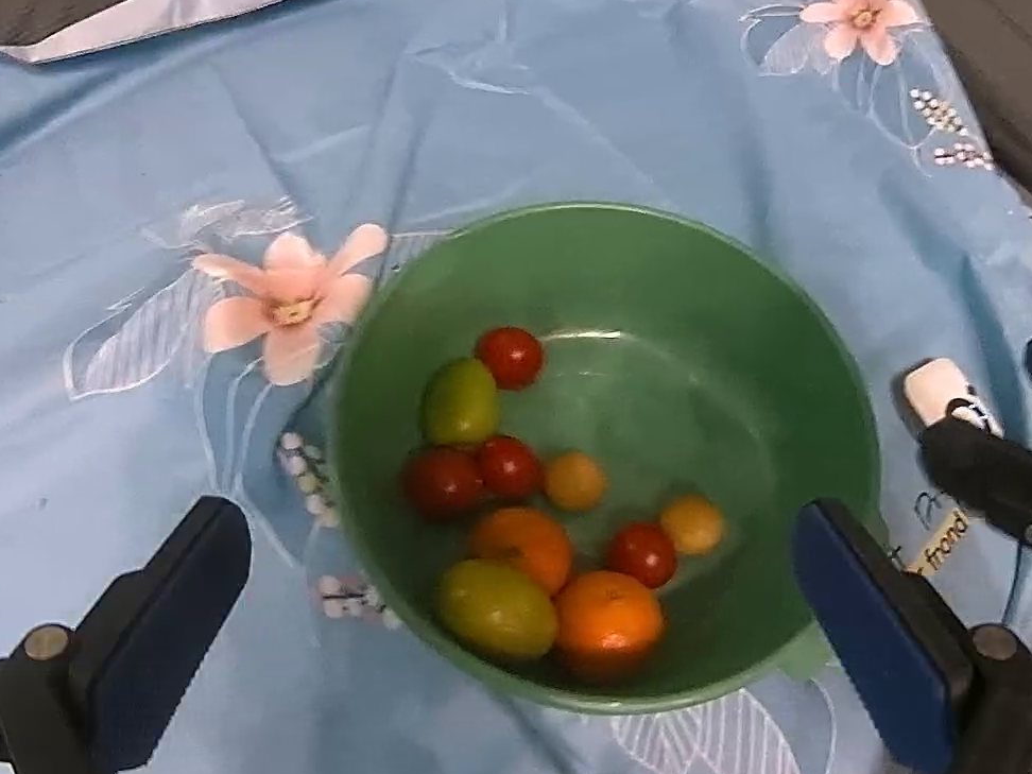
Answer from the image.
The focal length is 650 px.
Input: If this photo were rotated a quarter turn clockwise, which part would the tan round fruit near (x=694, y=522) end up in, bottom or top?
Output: bottom
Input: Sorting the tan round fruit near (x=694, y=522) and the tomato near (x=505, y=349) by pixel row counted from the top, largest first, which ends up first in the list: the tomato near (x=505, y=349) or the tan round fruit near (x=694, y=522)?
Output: the tan round fruit
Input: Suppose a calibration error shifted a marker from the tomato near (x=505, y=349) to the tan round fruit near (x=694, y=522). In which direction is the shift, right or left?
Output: right
